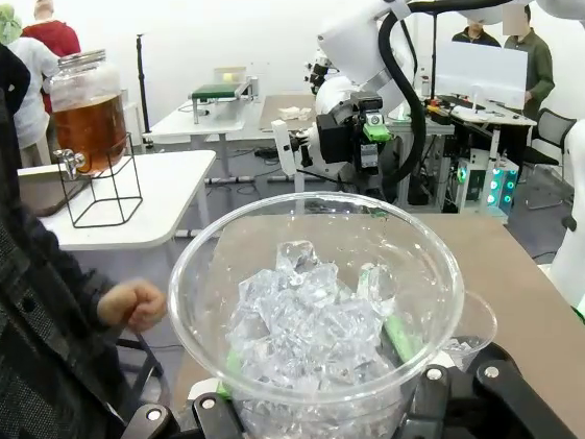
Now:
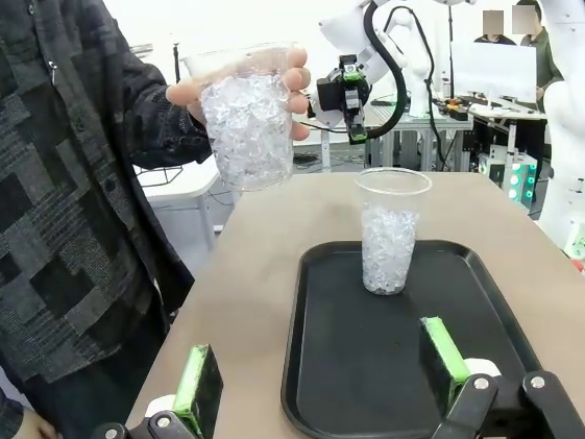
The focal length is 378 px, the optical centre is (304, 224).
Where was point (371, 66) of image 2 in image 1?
[384, 96]
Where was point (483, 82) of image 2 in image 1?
[468, 85]
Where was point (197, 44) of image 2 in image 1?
[163, 32]
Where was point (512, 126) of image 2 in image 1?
[496, 131]
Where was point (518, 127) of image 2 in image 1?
[502, 132]
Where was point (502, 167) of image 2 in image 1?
[482, 172]
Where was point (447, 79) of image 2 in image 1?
[428, 77]
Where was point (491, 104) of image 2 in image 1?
[476, 108]
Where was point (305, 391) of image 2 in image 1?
out of view
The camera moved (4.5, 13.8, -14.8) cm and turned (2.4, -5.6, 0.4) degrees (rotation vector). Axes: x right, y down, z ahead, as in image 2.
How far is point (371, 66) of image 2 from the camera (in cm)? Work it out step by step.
Match in image 1: (384, 96)
Lens distortion: too large to triangulate
Estimated depth ~ 70.2 cm
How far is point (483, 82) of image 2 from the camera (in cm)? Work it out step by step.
Match in image 1: (468, 85)
Lens distortion: too large to triangulate
Estimated depth ~ 216.1 cm
